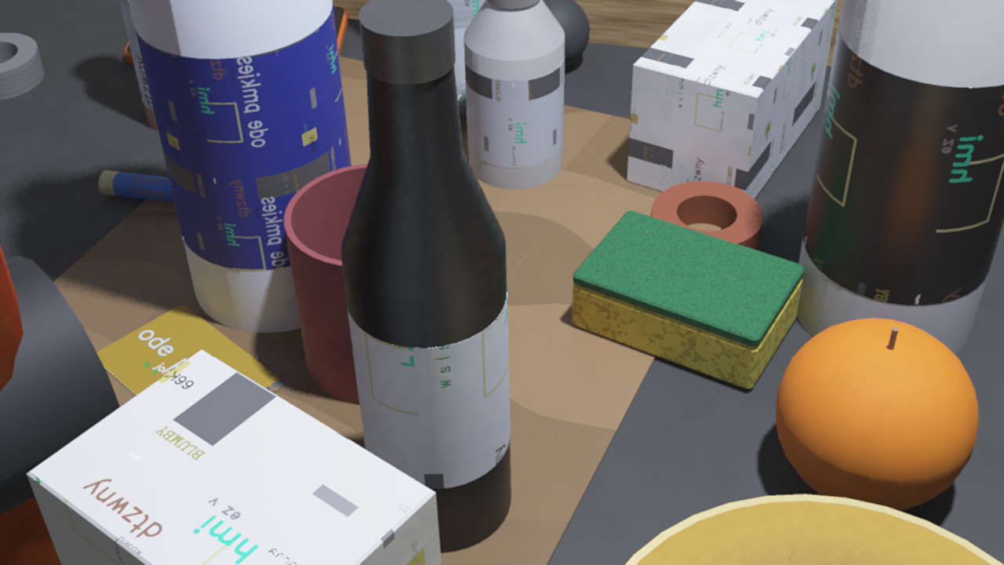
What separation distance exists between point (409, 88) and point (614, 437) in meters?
0.232

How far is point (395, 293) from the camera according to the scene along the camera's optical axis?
0.434 metres

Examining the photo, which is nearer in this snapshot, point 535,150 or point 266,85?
point 266,85

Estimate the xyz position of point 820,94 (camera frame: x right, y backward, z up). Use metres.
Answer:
(0.196, -0.772, 0.115)

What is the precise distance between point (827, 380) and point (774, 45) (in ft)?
0.827

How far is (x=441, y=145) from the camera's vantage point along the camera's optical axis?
0.415 m

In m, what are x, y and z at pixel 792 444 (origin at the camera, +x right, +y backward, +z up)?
(0.119, -0.517, -0.067)

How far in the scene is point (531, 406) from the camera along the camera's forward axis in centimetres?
58.7

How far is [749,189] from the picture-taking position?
0.692 meters

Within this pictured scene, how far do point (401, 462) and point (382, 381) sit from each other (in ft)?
0.137

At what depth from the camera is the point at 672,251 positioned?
2.035 ft

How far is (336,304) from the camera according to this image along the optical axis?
0.552 metres

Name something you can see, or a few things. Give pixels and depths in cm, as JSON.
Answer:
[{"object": "sponge", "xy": [687, 297], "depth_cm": 59.3}]

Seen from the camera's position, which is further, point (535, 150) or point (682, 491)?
point (535, 150)

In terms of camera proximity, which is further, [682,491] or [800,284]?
[800,284]

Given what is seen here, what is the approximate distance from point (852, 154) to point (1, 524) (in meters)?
0.372

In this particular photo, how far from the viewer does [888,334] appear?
511 mm

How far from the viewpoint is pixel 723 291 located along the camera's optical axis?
23.47 inches
